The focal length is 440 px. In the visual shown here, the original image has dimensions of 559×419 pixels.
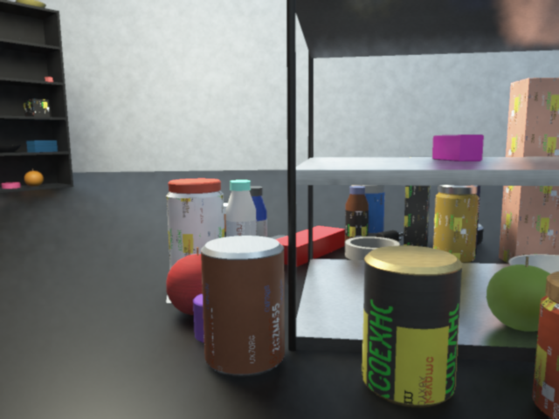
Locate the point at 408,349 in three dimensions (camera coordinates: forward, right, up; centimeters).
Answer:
(32.3, 9.5, -10.3)

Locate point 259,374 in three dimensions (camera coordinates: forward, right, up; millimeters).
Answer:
(380, -17, -143)

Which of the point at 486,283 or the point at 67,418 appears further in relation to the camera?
the point at 486,283

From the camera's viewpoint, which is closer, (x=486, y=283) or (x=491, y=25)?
(x=491, y=25)

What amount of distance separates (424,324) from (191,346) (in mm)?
232

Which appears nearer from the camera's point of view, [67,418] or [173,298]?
[67,418]

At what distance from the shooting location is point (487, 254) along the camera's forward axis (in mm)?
773

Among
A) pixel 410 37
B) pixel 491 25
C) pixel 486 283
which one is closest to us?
pixel 491 25

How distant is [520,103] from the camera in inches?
26.48

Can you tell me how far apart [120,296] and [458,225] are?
20.32 inches

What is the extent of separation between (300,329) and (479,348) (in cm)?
16.8

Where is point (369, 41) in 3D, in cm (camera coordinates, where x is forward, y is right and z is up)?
(54.5, 11.2, 20.9)

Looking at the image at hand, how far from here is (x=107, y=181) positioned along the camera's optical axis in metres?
2.306

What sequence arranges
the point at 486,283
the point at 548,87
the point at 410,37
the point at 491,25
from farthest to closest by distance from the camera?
the point at 548,87 > the point at 486,283 > the point at 410,37 > the point at 491,25

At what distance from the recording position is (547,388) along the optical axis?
312 mm

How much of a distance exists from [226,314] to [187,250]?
0.834 feet

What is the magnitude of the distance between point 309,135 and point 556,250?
423 millimetres

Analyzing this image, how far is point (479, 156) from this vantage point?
518mm

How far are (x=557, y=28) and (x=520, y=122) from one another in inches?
8.07

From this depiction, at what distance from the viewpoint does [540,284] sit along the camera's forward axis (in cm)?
40.8

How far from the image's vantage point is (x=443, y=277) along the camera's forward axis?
315 mm

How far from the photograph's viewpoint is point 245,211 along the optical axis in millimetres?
639

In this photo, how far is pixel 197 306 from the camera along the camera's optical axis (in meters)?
0.439
